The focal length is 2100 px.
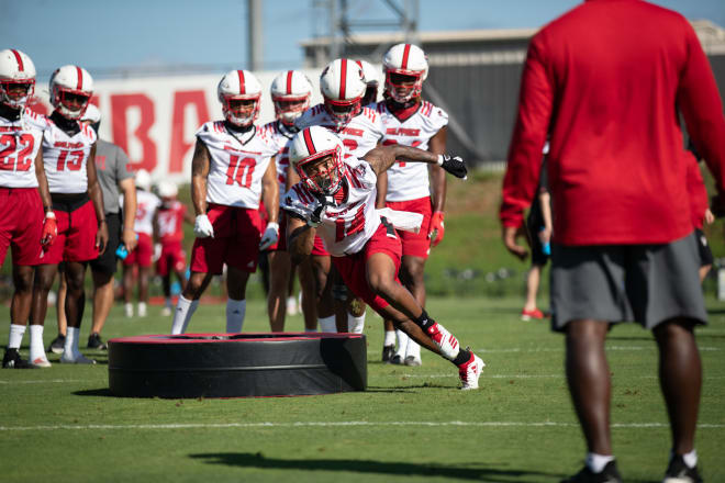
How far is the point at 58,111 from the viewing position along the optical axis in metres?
17.4

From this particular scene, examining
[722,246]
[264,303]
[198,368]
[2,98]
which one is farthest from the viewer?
[722,246]

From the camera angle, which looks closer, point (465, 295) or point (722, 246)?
point (465, 295)

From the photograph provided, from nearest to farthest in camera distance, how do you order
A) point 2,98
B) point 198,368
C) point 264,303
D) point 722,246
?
point 198,368
point 2,98
point 264,303
point 722,246

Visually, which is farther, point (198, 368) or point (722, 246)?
point (722, 246)

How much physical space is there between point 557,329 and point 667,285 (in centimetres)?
46

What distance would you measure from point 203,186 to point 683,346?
9.80 meters

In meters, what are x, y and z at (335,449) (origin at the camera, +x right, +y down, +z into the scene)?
(-0.12, 0.92, 9.30)

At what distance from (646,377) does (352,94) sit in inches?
130

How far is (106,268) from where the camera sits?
19.1 meters

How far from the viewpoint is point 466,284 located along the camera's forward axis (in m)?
45.2

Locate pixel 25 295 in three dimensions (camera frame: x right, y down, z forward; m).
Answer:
(-2.68, 0.43, 16.73)

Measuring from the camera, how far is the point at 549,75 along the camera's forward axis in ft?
25.8

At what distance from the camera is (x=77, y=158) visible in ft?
57.8

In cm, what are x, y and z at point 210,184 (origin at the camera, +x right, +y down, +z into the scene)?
(-126, -47, 1745)

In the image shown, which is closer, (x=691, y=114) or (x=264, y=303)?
(x=691, y=114)

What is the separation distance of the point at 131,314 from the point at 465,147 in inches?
1454

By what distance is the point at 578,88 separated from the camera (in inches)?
308

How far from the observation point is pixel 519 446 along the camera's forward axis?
9352mm

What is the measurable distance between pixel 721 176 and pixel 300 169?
4627 millimetres

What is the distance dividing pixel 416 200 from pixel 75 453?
7899 millimetres

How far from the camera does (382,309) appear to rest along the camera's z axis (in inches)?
512

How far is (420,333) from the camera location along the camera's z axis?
1303cm
